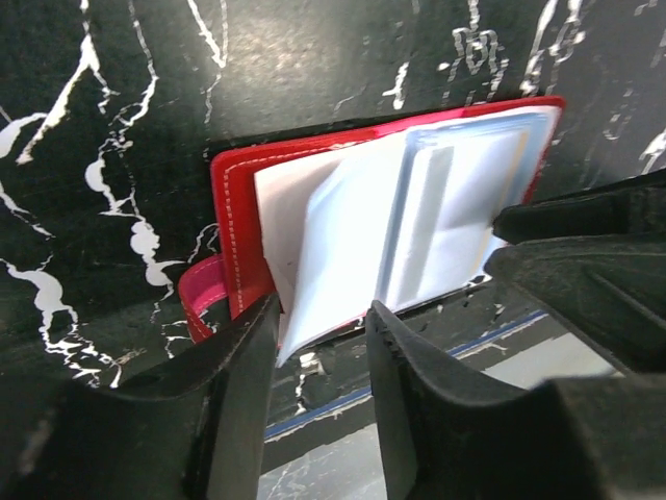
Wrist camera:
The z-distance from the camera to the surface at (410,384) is 2.9 in.
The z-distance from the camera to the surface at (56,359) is 5.7 in.
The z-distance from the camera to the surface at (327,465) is 13.3 in.
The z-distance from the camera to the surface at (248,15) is 4.2 in.
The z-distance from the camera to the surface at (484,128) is 6.4 in.
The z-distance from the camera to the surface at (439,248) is 7.6 in.
